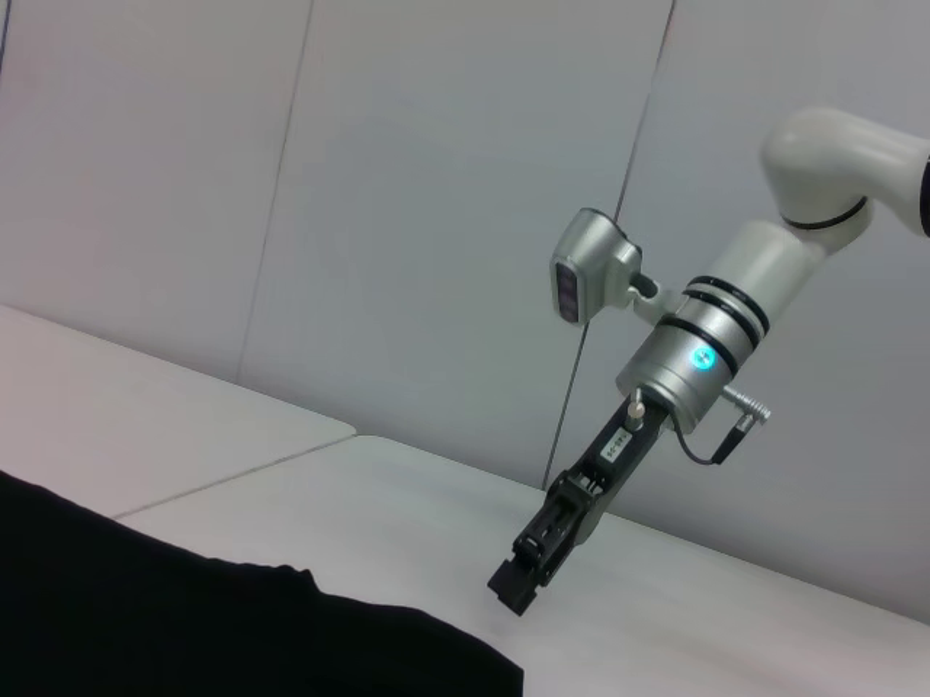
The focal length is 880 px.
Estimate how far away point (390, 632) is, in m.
0.500
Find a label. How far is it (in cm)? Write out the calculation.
Pixel: (615, 446)
Edge pixels: (605, 459), (626, 431)
Apparent span = √((626 − 605)² + (459 − 431)²) = 35 px
True span ≈ 2.1 cm
Distance = focal length × true span / apparent span = 880 × 2.1 / 35 = 52.8 cm
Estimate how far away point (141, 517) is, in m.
0.579
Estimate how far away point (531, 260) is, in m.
0.841
